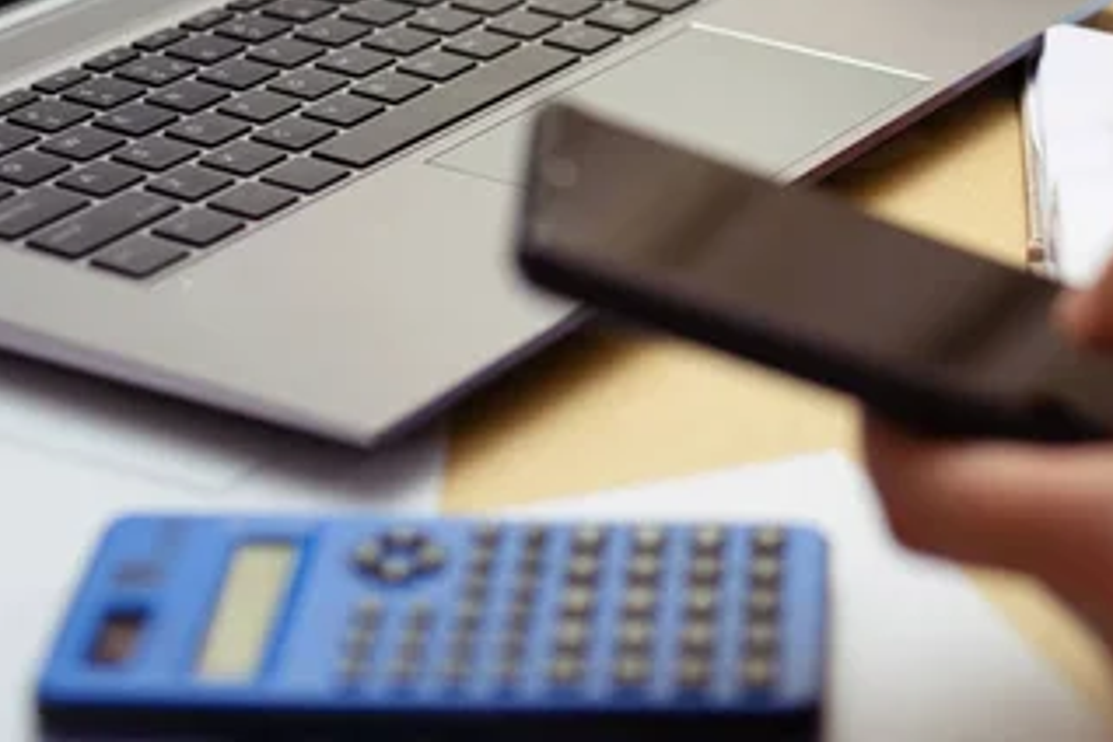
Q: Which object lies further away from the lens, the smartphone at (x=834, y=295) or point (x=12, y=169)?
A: Point (x=12, y=169)
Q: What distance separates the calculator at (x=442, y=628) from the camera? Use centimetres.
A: About 70.4 cm
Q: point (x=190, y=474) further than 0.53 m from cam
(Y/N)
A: Y
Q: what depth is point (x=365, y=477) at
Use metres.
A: About 0.773 m
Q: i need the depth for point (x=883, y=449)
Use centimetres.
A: About 69.2 cm
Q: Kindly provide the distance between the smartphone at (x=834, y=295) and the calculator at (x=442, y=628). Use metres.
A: About 0.097 m
